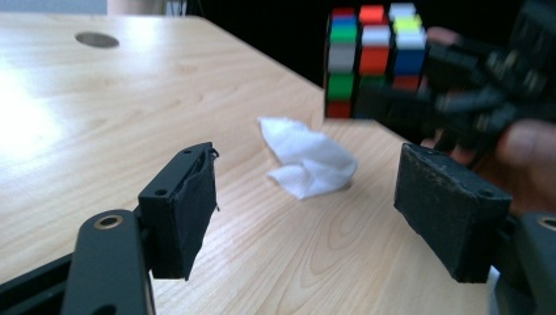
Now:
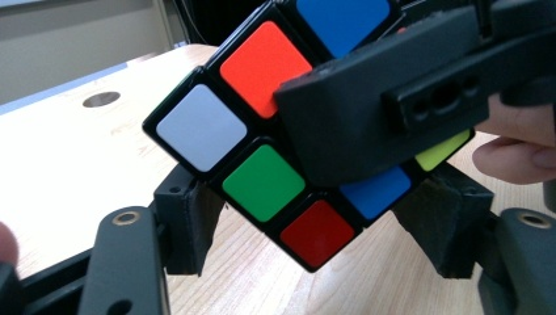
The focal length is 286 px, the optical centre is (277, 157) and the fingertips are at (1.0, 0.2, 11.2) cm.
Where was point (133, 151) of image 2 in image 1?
[127, 113]
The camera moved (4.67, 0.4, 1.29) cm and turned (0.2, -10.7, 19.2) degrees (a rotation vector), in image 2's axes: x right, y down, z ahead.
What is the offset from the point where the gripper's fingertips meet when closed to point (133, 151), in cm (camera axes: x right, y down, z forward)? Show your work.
Same point in image 1: (127, 113)
Lens distortion: small
Corrected for the turn = (127, 113) rotated by (-0.2, 10.7, -19.2) degrees = (184, 157)
Disparity in x = 184 - 133 = 51 px
Pixels from centre = 184 - 277 = -93 px
Depth = (focal length × move right - pixels from centre × move ahead) / disparity = (286 × 4.67 - (-93) × 1.29) / 51 = (1335.62 - (-119.97)) / 51 = 1455.59 / 51 = 28.5 cm
Right of the camera ≈ -14.5 cm
Down from the camera ≈ -0.6 cm
From the fingertips = (right, down, depth) - fingertips = (-14.5, -0.6, 28.5) - (1.0, 0.2, 11.2) = (-15.5, -0.8, 17.3) cm
Between the fingers? no
